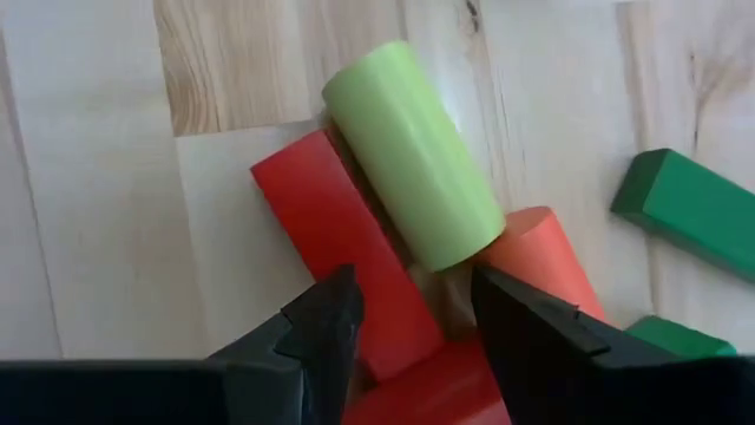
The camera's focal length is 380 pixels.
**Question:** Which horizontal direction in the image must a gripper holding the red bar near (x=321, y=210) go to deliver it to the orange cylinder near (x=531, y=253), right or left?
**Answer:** right

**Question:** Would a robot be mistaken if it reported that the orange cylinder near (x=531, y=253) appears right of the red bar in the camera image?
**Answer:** no

